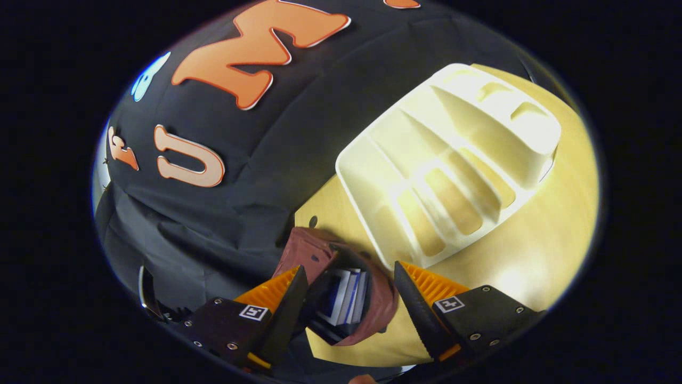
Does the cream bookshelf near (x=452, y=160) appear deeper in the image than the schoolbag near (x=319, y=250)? no
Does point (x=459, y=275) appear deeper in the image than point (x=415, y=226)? no
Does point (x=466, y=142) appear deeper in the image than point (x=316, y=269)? no
